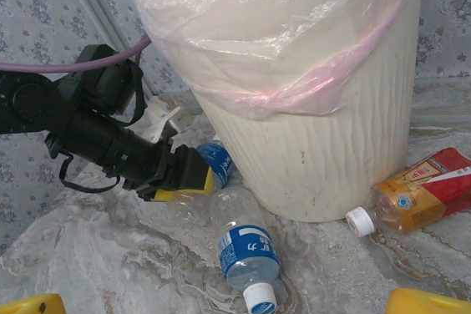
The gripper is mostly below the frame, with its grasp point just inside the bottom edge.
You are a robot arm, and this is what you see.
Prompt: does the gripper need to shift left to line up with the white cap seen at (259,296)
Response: No

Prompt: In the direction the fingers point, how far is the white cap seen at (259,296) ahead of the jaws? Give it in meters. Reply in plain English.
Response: Depth-wise, along the approach, the white cap seen at (259,296) lies in front of the fingers by 0.176 metres.

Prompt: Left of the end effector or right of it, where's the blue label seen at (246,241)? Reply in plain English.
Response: Relative to my fingers, the blue label seen at (246,241) is on my right.

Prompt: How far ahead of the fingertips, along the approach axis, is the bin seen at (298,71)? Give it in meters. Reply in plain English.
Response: Ignoring sideways offset, the bin is ahead of the fingertips along the gripper's axis by 0.187 metres.

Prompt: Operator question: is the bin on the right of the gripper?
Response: Yes

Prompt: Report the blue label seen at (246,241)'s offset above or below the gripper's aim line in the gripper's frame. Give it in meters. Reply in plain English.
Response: The TCP, moving up or down in gripper coordinates to center on the blue label seen at (246,241), needs to go 0.134 metres down.

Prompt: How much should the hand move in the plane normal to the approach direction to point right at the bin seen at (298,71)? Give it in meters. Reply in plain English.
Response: Aligning the claw with the bin seen at (298,71) in the gripper's frame takes 0.057 metres right and 0.044 metres up.

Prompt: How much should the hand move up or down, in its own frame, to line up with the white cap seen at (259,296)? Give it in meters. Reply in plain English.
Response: The gripper's vertical error to the white cap seen at (259,296), expressed in its own frame, is 0.167 metres down.

